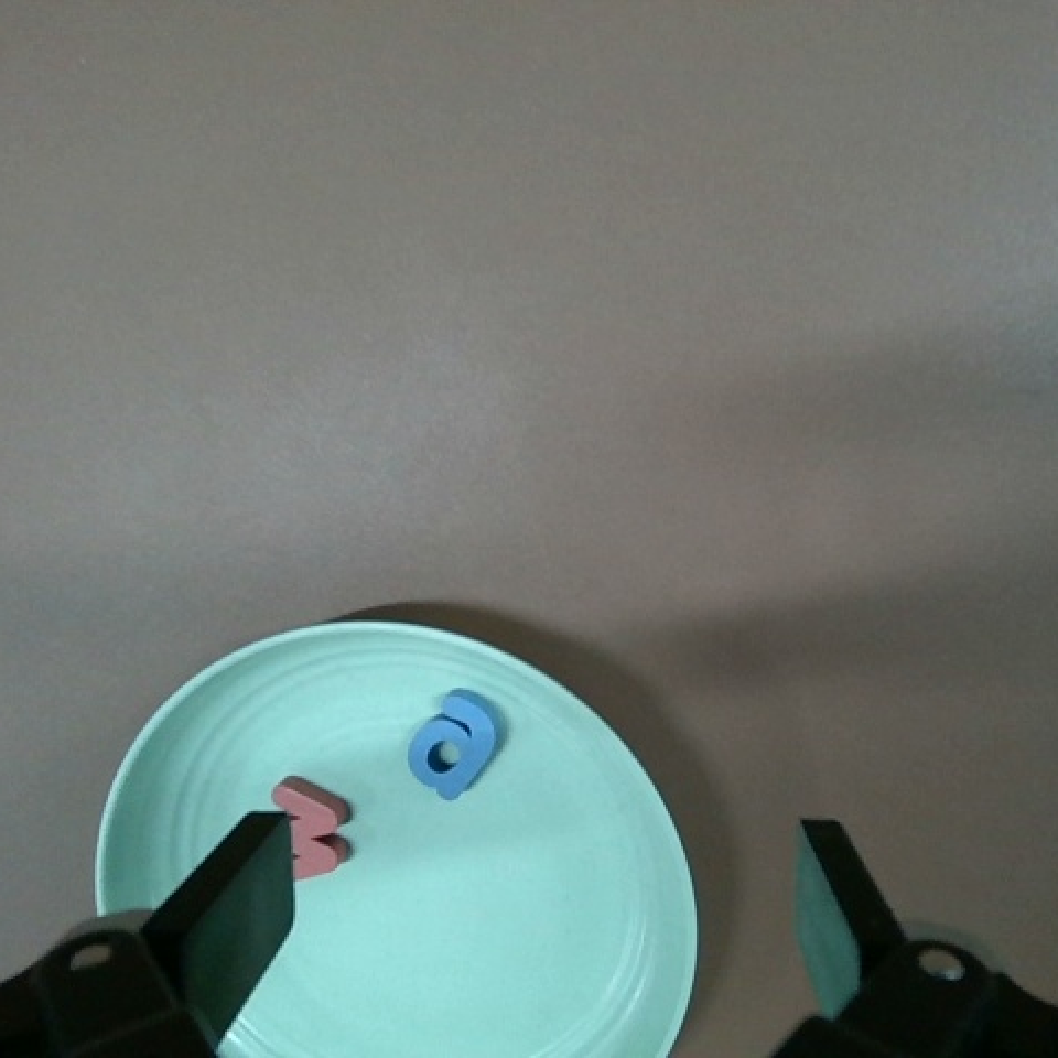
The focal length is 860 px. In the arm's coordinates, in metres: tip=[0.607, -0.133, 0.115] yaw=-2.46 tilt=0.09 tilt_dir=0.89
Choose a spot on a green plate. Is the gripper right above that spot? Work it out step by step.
Green plate: pixel (616, 973)
Spot straight below the gripper: (594, 711)
Offset right in the image: about 0.002 m
Offset up in the image: about -0.099 m
Image right, in the arm's axes = (cos(yaw), sin(yaw)) = (cos(-2.46), sin(-2.46)) = (-0.777, -0.630)
Image up, in the arm's axes = (-sin(yaw), cos(yaw)) = (0.630, -0.777)
Move = offset right * image right + offset up * image up = 0.002 * (-0.777, -0.630) + (-0.099) * (0.630, -0.777) = (-0.064, 0.076) m
Target = tip + move = (0.607, -0.133) + (-0.064, 0.076) = (0.543, -0.057) m
Length of the move = sqrt((-0.064)^2 + 0.076^2) = 0.099 m
Lined up (within 0.02 m)? 0.099 >= 0.02, so no
